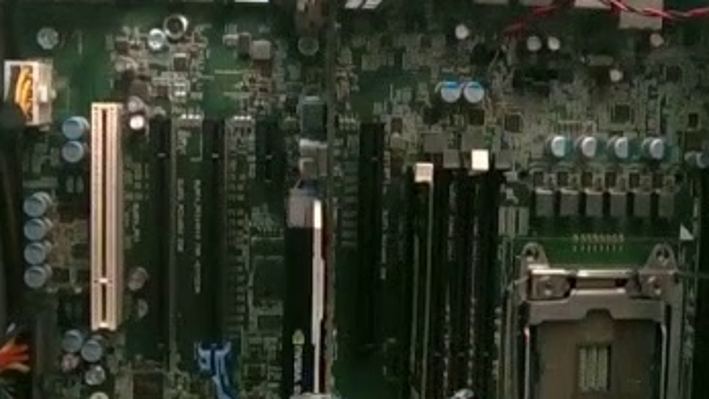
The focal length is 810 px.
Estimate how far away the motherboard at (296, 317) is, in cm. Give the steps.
True span ≈ 26.4 cm
Edge pixels: (44, 330), (695, 298)
Apparent span = √((695 - 44)² + (330 - 298)²) = 652 px
Distance = focal length × true span / apparent span = 810 × 26.4 / 652 = 32.8 cm
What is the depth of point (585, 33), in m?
0.324
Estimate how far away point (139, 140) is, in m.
0.312
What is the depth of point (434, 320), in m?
0.324
